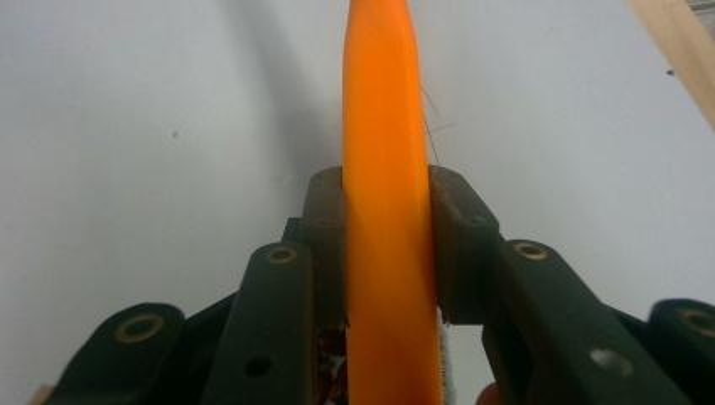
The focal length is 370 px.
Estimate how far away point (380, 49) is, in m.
0.094
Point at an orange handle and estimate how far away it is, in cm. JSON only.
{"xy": [393, 334], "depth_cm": 8.2}
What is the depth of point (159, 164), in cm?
14.0
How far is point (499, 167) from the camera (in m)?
0.175
